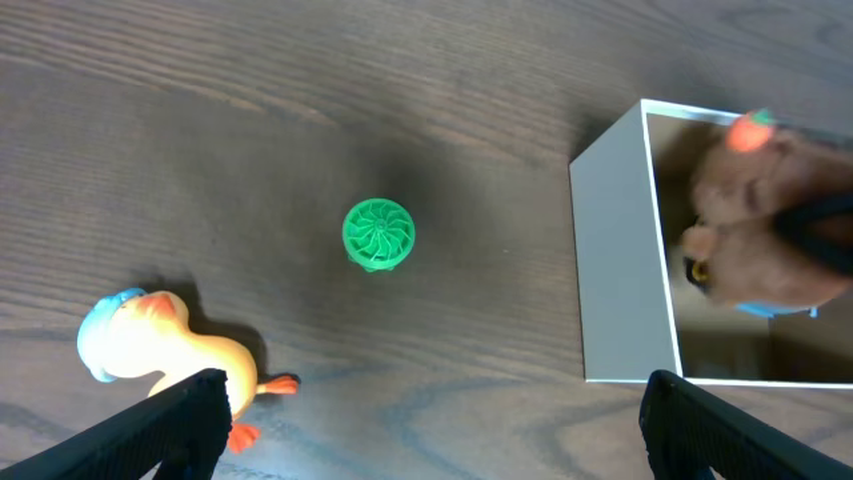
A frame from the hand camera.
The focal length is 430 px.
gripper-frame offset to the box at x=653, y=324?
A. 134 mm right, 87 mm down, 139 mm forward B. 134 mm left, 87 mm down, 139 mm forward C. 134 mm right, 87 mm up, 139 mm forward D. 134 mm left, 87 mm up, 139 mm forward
A.
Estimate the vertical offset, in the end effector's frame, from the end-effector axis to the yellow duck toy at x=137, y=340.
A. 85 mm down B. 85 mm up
A.
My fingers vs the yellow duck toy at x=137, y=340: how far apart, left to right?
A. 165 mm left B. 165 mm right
A.
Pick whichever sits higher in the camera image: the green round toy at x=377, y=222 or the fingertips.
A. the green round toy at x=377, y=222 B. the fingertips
A.
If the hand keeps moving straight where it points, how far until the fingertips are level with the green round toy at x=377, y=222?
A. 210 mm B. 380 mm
A.
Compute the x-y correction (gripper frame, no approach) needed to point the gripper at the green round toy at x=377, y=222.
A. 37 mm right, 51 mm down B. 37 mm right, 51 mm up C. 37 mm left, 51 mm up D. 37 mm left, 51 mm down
D.
